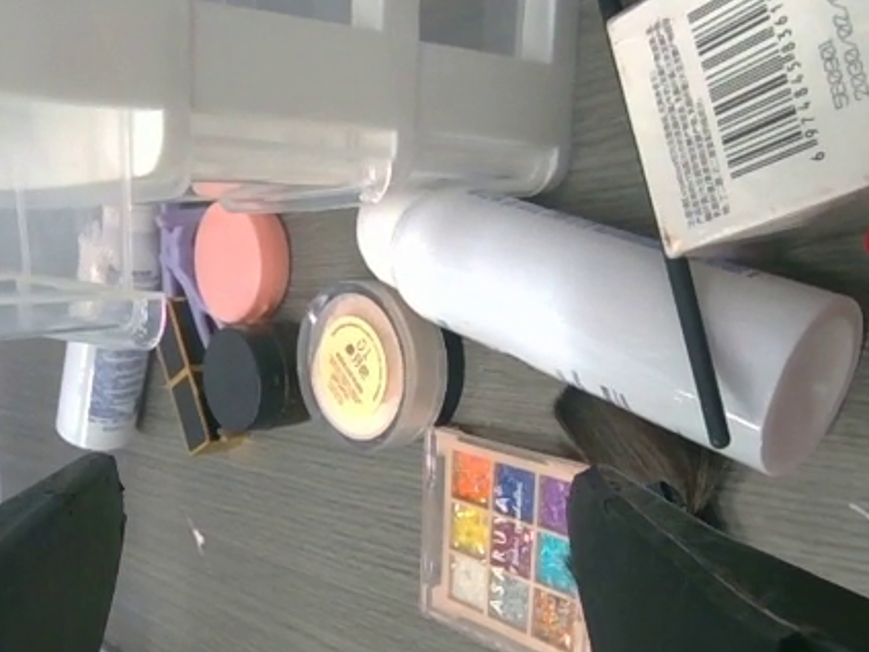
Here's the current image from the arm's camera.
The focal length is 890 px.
Prompt: does the gripper's pointing line pass within 3 centimetres of the white bottle at column 542, row 283
(yes/no)
Response: No.

Prompt: Is the nude palette on the gripper's right or left side?
Response: Right.

Prompt: Quick check: fingertips to the white bottle at column 542, row 283, along the approach axis, how far?
Response: 8.6 centimetres.

Prompt: Does the TCP fall short of the nude palette after 11 centimetres along its heading? (yes/no)
Response: No.

